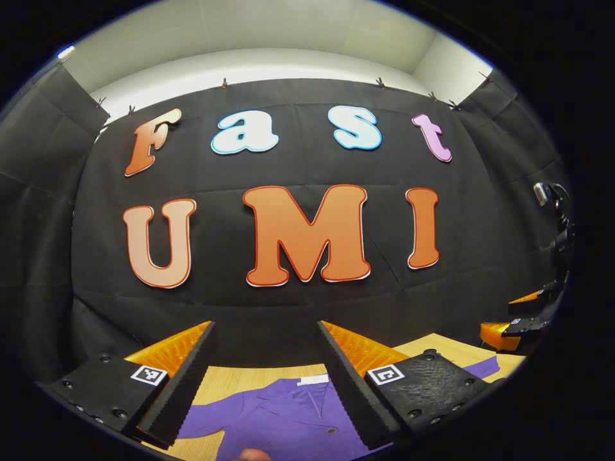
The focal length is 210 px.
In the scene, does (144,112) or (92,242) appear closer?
(92,242)

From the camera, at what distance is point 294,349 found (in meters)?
0.619

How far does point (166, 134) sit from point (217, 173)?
42.8 centimetres

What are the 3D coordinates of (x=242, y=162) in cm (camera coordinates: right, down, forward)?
(-21.5, -26.7, 64.4)

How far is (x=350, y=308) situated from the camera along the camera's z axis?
2.091 ft

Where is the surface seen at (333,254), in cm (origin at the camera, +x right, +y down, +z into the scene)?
(7.9, 8.1, 60.9)

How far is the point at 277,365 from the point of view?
615mm

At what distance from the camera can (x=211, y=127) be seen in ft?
2.254

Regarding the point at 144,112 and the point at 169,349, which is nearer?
the point at 169,349

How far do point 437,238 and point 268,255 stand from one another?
0.641 m

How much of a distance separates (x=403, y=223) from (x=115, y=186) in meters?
1.214

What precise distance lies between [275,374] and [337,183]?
803 mm

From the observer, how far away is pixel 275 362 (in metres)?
0.612

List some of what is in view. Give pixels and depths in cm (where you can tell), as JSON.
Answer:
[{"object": "wooden table", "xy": [235, 381], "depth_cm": 51.2}, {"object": "purple collared garment", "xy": [280, 416]}]

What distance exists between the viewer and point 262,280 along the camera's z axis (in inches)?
22.95

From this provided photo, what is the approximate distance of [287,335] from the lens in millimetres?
610

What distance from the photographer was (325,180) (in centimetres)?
63.6
